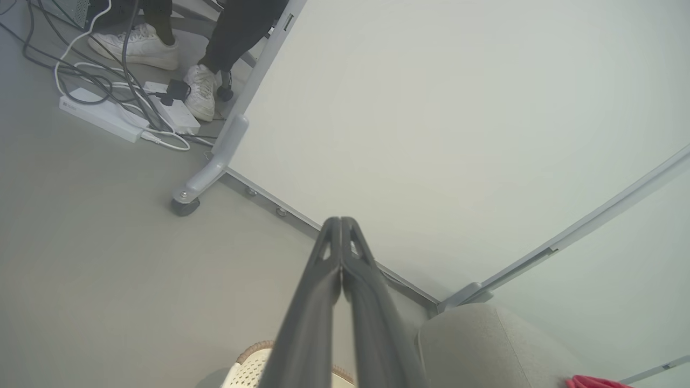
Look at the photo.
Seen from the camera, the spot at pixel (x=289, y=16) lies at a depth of 56 cm.
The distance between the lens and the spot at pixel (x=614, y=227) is 79 cm.
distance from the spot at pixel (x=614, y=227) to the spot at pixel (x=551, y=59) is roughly 60 cm
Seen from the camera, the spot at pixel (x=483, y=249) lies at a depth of 88 cm.
